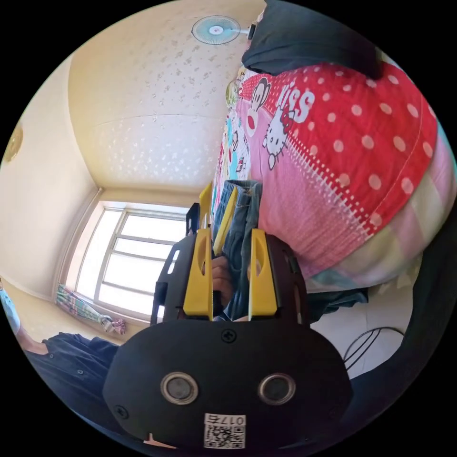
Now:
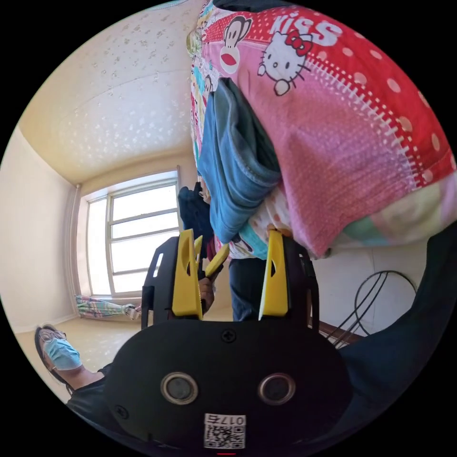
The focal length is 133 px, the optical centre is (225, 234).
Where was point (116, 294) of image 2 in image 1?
[98, 301]
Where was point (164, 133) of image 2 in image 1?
[191, 172]
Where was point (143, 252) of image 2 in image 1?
[138, 273]
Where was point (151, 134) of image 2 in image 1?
[179, 169]
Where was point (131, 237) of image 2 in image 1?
[132, 255]
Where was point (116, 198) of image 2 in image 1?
[131, 216]
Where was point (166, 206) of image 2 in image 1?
[172, 239]
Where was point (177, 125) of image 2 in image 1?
[203, 168]
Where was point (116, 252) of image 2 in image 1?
[113, 263]
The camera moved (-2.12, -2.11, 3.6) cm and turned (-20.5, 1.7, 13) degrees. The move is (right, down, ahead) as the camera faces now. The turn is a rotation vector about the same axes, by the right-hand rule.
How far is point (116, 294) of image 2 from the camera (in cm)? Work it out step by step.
Same point in image 1: (98, 301)
Lens distortion: too large to triangulate
Depth ~ 125.7 cm
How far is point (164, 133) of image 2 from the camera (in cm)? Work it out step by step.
Same point in image 1: (191, 172)
Lens distortion: too large to triangulate
Depth ~ 114.7 cm
